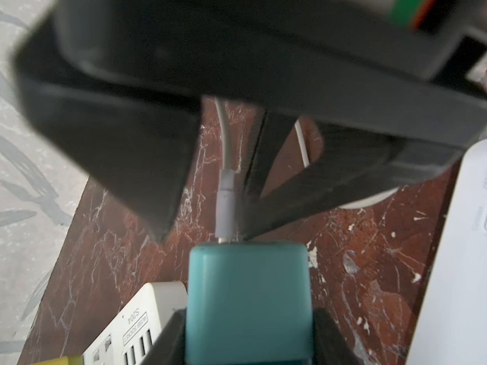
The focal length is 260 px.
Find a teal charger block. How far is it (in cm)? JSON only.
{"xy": [249, 315], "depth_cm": 7.8}
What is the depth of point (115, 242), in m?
0.314
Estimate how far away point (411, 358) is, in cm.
11.7
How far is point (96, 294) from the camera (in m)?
0.310
